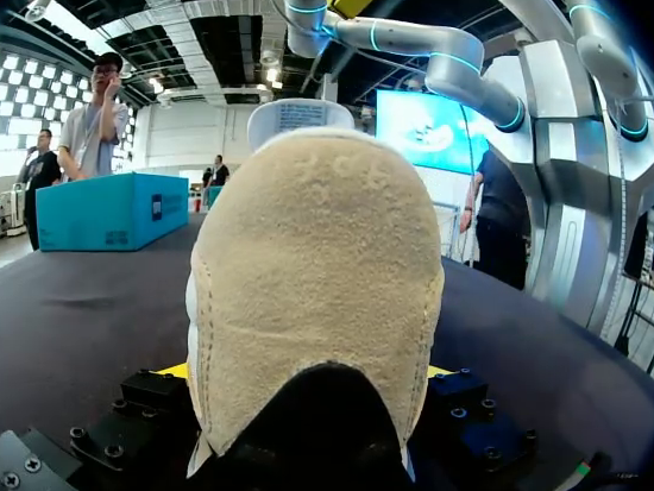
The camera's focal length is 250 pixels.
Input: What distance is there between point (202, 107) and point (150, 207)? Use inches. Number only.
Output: 285.7
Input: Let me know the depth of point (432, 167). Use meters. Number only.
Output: 1.790
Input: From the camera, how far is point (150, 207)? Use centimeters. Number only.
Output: 40.3
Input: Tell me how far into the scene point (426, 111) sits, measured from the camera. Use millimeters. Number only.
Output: 1696
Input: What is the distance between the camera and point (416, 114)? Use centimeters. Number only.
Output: 173.4
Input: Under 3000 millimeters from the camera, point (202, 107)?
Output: No
